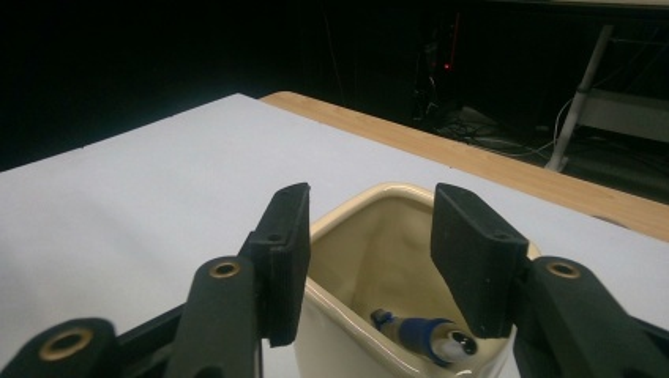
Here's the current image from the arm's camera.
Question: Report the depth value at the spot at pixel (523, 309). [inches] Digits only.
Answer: 2.7

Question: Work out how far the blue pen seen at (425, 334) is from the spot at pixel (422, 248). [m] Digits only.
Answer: 0.097

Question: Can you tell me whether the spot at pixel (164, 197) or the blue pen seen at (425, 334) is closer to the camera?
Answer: blue pen seen at (425, 334)

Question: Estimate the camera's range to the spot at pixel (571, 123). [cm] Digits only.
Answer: 136.5

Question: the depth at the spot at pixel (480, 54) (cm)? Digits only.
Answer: 175.3

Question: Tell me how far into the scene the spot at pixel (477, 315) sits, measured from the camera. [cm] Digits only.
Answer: 7.8

